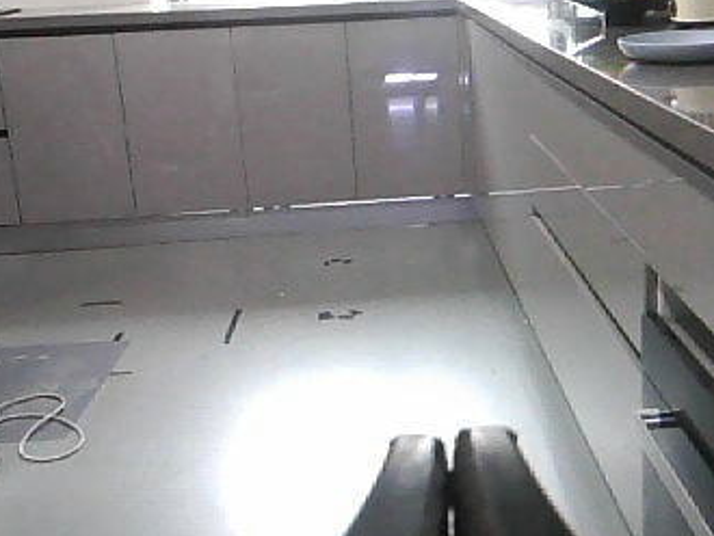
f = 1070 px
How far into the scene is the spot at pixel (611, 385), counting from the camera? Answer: Around 1.76 m
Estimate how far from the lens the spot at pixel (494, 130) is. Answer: Around 3.07 m
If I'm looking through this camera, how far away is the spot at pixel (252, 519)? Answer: Around 2.01 m
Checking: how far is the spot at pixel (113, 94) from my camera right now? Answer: Around 3.89 m
